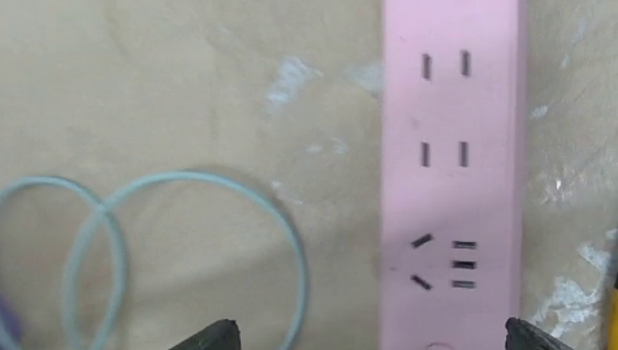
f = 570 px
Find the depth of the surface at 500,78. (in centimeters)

Approx. 16 cm

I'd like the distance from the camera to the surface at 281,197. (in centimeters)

Approx. 23 cm

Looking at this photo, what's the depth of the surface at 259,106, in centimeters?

Approx. 23 cm

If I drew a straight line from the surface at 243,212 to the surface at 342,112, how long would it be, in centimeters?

Approx. 6 cm

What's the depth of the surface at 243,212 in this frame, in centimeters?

Approx. 23 cm

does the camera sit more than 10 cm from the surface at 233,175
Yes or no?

Yes

